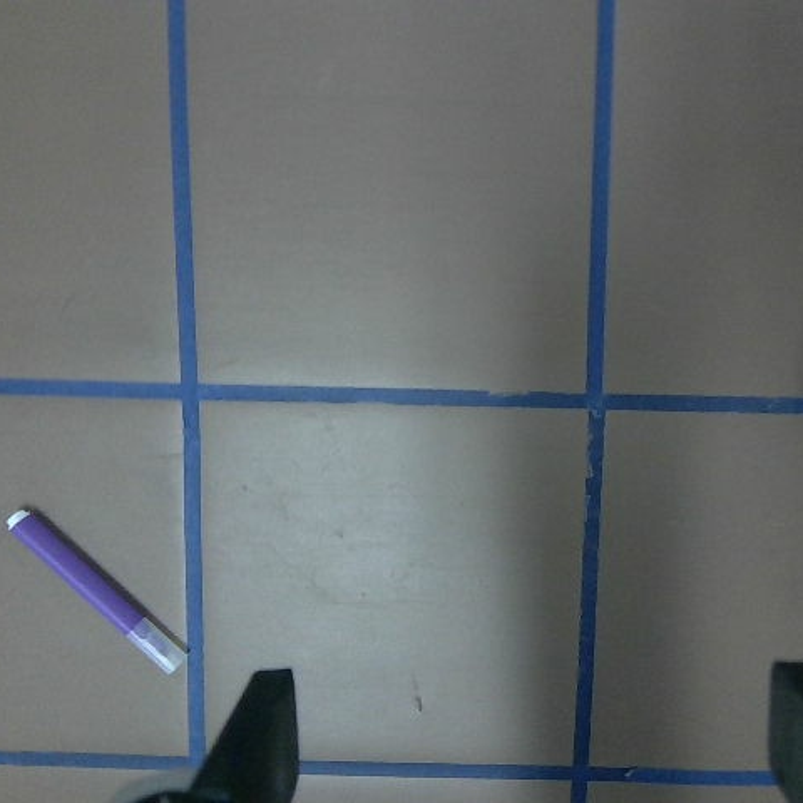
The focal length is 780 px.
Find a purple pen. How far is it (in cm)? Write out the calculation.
Location: (25, 526)
Opposite edges: (14, 514), (178, 664)
Size in pixels = √((178 − 14)² + (664 − 514)²) = 222 px
Physical size ≈ 13.4 cm
Depth = focal length × physical size / size in pixels = 780 × 13.4 / 222 = 47.1 cm
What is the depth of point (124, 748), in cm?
49.0
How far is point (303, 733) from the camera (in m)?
0.489
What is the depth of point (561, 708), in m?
0.488
